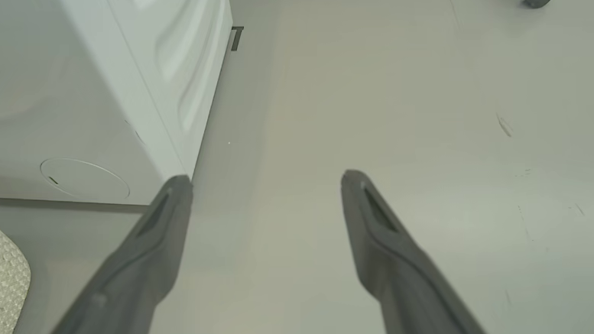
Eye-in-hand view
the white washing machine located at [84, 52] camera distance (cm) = 28.4
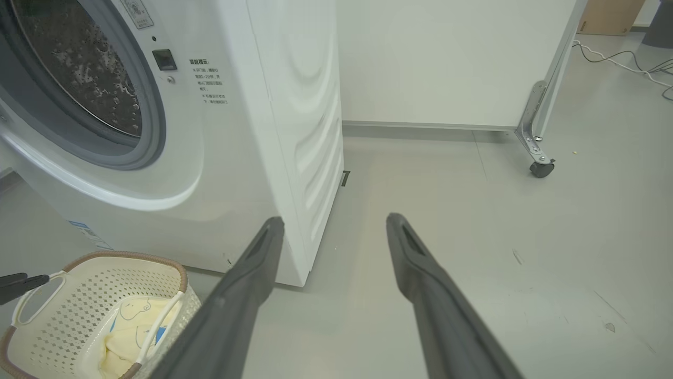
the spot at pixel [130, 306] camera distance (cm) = 51.8
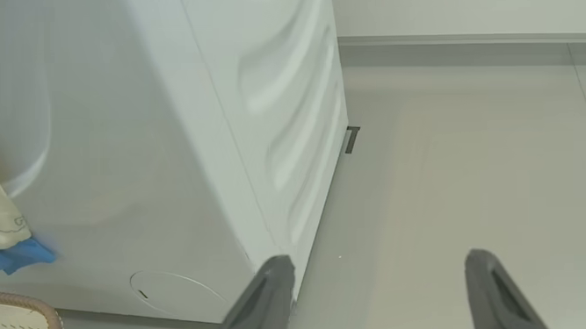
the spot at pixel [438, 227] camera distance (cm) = 60.2
